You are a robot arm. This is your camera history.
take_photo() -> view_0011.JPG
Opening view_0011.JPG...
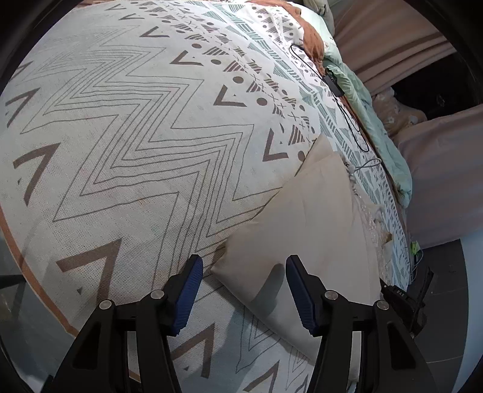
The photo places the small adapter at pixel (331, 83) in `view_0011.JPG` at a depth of 53.5 cm.
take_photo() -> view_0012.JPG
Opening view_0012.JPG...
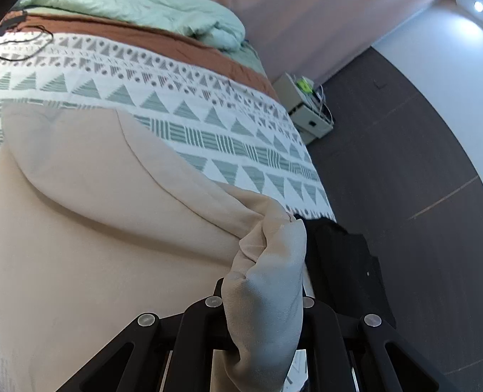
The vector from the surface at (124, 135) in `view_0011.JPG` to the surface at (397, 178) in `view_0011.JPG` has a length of 127.7 cm.
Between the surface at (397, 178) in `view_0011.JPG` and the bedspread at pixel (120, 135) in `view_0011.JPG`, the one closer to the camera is the bedspread at pixel (120, 135) in `view_0011.JPG`.
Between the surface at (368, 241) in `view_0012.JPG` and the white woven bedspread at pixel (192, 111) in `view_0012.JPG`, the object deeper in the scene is the surface at (368, 241) in `view_0012.JPG`.
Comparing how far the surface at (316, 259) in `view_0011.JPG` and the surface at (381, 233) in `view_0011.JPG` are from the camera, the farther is the surface at (381, 233) in `view_0011.JPG`.
